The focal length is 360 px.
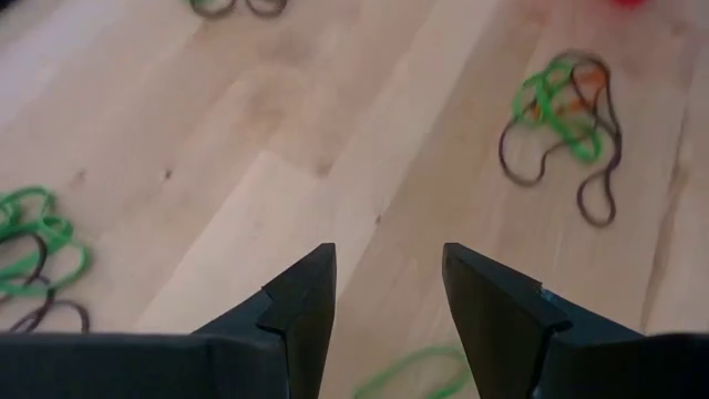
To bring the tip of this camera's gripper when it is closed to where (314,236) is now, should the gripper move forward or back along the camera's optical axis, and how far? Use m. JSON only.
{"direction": "forward", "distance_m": 0.119}

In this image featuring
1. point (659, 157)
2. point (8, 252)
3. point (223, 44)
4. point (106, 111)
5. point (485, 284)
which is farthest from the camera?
point (659, 157)

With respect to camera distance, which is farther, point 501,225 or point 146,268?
point 501,225

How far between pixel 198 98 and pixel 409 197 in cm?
16.2

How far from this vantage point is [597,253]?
253 millimetres

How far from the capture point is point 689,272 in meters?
0.258

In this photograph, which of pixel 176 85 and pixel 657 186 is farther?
pixel 657 186

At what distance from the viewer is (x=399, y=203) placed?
244mm

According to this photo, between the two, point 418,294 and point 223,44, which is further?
point 223,44

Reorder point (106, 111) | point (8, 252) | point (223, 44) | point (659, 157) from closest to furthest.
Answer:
point (8, 252), point (106, 111), point (223, 44), point (659, 157)

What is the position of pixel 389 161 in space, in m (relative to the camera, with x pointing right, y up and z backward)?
(0.022, 0.030, -0.253)

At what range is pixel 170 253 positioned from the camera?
0.214m

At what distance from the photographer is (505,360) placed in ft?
0.238

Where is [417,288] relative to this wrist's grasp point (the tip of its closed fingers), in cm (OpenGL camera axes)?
(2.8, -3.5, -11.8)

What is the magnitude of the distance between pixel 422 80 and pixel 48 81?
26.1 cm

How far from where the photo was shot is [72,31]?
0.824 feet

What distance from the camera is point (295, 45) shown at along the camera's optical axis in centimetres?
27.4

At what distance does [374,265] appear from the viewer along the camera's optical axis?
22.8 centimetres

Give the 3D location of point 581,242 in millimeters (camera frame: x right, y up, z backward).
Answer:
(159, -28, -254)

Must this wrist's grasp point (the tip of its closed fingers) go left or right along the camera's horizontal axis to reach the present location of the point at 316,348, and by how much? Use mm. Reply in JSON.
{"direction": "left", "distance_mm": 19}

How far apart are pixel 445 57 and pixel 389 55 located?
47 mm

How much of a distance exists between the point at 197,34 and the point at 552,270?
0.305 m

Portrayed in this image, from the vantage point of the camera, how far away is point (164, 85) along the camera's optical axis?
0.814 ft

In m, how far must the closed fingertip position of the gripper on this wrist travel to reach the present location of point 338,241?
0.123

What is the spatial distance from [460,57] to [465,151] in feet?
0.284

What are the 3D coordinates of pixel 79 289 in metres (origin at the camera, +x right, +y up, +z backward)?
(-0.157, -0.049, -0.201)

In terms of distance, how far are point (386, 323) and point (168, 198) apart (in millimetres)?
155
